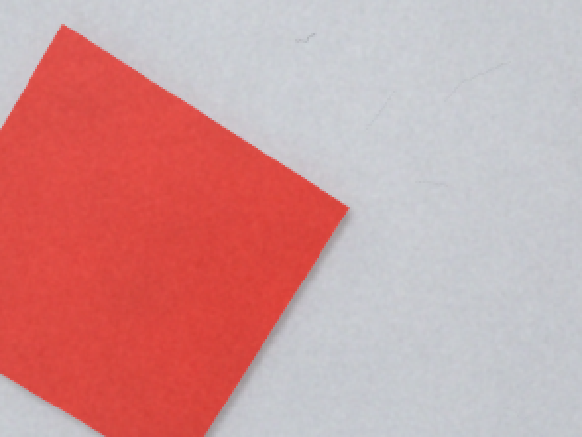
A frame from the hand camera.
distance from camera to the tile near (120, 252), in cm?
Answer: 20.8 centimetres
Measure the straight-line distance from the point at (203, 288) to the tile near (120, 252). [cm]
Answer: 2.1 centimetres
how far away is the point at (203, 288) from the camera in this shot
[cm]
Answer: 20.8 centimetres
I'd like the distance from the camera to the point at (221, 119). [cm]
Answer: 20.9 centimetres
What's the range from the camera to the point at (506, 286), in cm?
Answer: 21.0 centimetres
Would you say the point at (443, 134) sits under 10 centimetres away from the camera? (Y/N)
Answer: N
